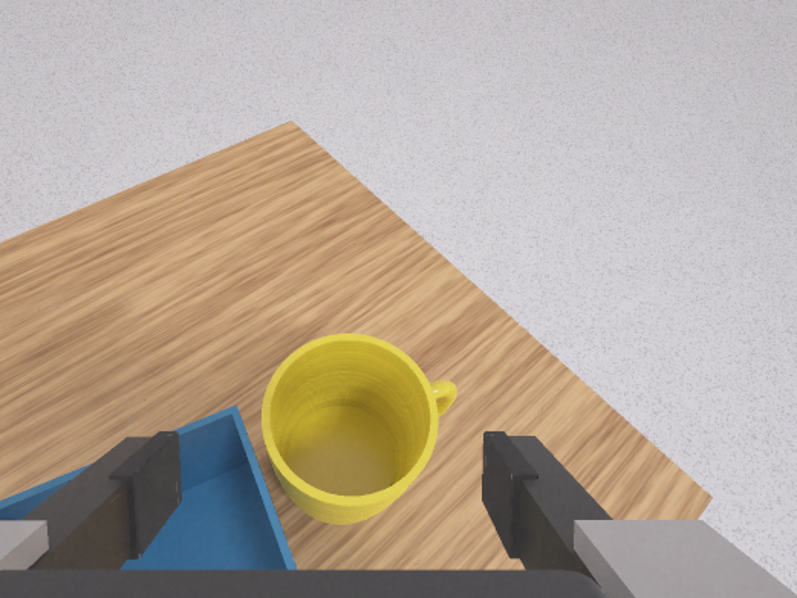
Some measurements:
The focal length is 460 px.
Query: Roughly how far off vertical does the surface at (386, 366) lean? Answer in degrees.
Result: 1
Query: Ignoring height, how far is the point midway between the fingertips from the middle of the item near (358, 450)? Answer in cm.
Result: 5.6
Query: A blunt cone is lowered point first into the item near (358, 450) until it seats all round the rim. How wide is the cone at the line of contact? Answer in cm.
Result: 8.8
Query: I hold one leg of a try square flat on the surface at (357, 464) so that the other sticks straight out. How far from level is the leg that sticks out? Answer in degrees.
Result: 90
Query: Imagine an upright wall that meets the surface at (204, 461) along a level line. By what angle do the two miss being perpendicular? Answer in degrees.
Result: 90
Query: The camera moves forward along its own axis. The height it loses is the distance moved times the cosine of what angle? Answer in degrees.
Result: 35
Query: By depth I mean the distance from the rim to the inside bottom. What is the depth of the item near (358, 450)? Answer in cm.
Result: 9.9
